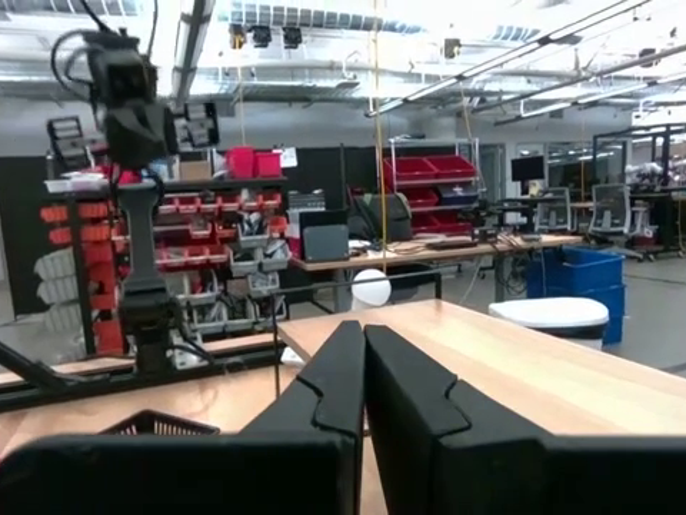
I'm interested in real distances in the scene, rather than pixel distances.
Operator: distance the point at (167, 208) and the point at (182, 168)
Robot: 0.21m.
Operator: Compute the depth of the point at (563, 477) in camera coordinates.
Robot: 0.03m.
Operator: Ranking the point at (46, 296) and the point at (448, 159) by distance from the camera, which comes out farther?
Robot: The point at (448, 159).
